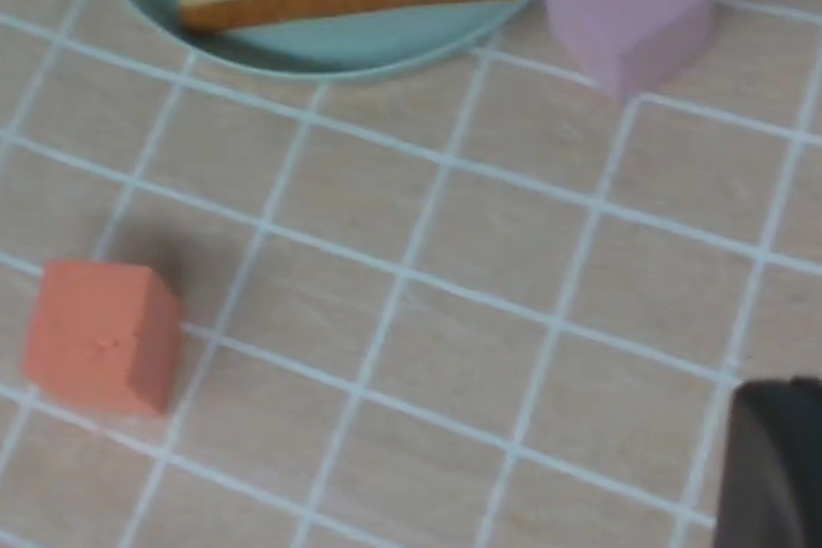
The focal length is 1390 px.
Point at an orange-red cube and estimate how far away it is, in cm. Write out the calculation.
Location: (104, 339)
Edge pixels: (29, 327), (180, 347)
Size in pixels = sqrt((180 - 29)**2 + (347 - 327)**2) = 152 px
Physical size ~ 4.8 cm
Distance = focal length * physical size / size in pixels = 1390 * 4.8 / 152 = 43.9 cm
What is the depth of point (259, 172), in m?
0.457
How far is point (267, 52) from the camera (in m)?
0.470
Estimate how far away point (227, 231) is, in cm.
45.1
